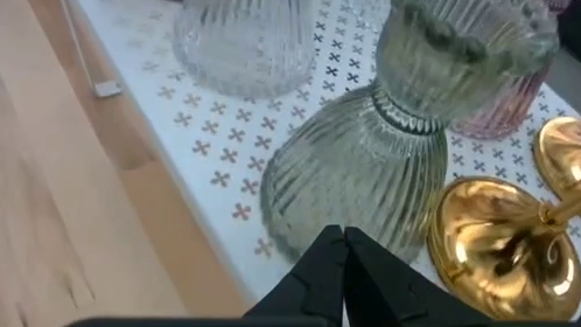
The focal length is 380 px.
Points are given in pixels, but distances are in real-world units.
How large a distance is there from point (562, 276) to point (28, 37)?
439 millimetres

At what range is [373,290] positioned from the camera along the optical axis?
0.07m

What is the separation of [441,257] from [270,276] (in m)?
0.07

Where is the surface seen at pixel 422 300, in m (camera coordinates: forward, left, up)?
(0.062, -0.022, -0.023)

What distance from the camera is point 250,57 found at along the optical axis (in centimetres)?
18.6

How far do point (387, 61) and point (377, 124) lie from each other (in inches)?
0.79

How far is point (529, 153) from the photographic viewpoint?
19.2 centimetres

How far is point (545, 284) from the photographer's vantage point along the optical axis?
139 millimetres

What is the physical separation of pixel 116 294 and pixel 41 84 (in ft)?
0.66

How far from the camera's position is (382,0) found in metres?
0.24

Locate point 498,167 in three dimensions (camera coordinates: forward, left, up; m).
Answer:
(0.182, -0.103, -0.002)

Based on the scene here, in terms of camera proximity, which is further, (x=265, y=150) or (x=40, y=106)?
(x=40, y=106)

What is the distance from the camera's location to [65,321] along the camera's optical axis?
232 millimetres

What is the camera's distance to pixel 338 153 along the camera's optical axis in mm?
125

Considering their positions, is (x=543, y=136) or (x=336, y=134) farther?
(x=543, y=136)

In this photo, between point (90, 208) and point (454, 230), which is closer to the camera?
point (454, 230)

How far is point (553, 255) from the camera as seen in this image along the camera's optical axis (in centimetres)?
14.3
